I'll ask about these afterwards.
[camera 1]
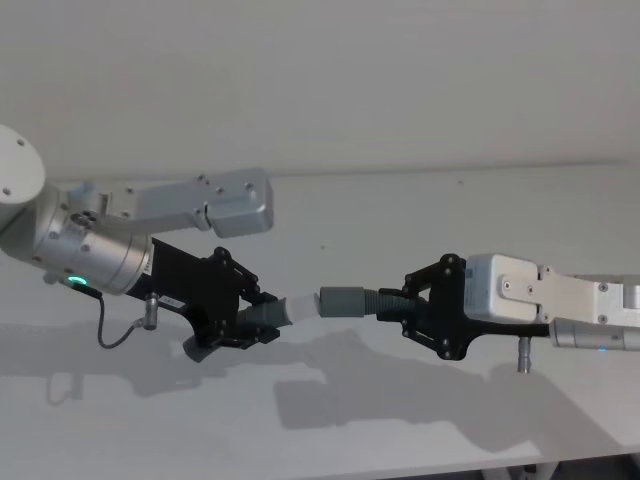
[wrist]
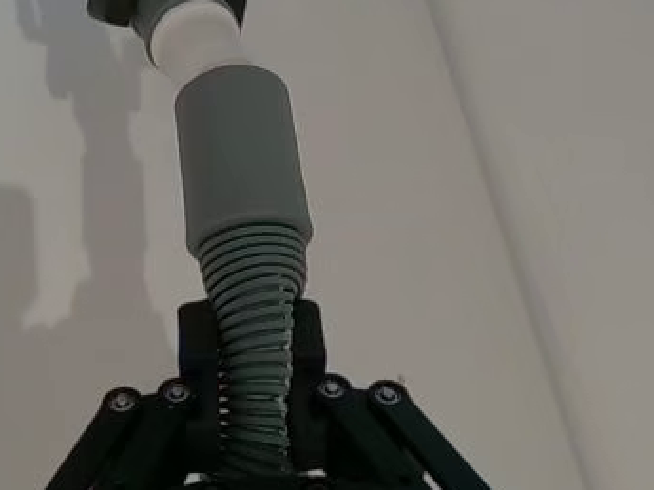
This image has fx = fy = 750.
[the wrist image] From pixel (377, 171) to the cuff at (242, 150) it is 251mm.
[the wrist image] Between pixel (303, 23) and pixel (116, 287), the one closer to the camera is pixel (116, 287).
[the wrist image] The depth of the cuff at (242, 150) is 173mm.
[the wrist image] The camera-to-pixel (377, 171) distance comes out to 420mm.
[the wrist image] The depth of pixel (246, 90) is 175mm.
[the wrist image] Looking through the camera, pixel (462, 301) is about 424mm away.
